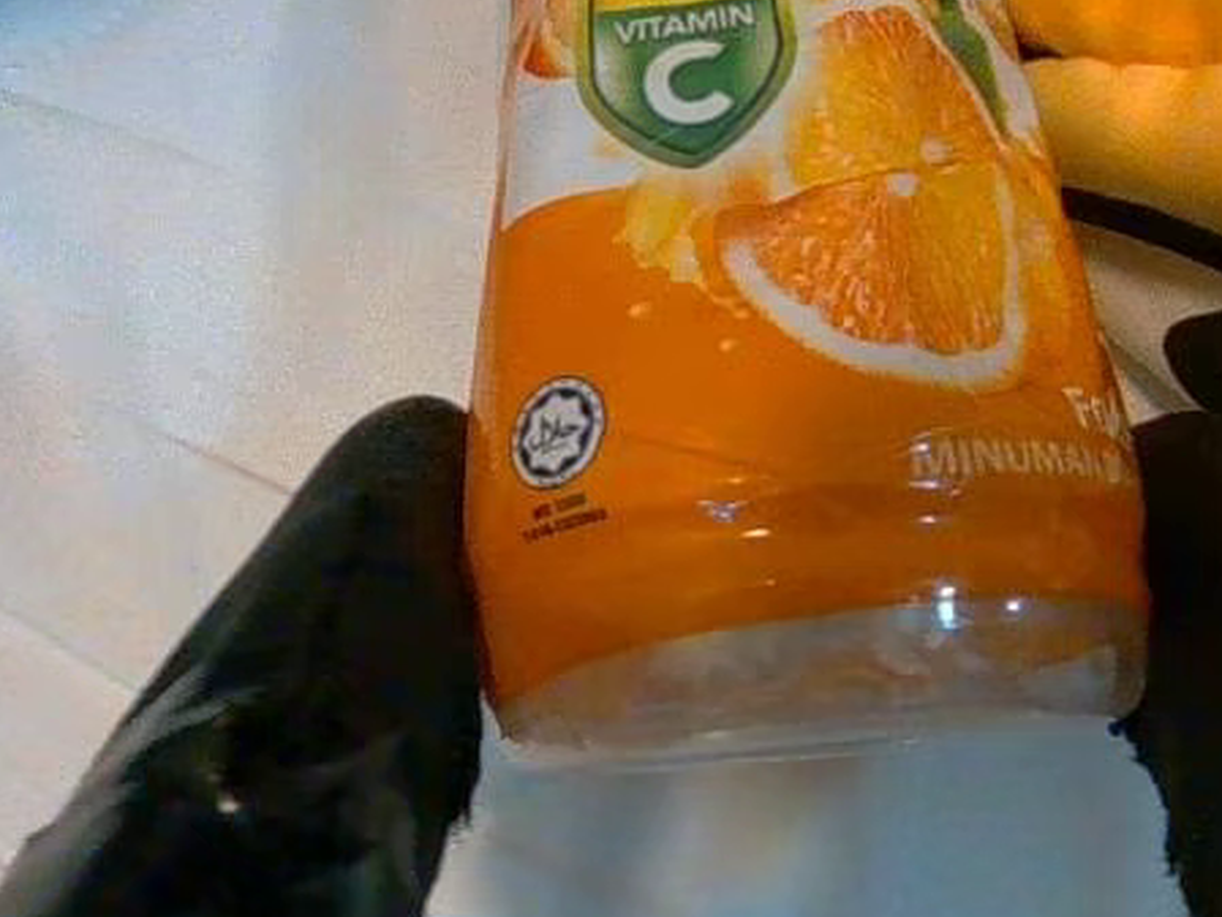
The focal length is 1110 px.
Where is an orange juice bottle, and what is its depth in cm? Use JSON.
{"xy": [785, 265], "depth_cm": 7.6}
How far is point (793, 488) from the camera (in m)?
0.071
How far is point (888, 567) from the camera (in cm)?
6.9
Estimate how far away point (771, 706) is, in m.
0.070
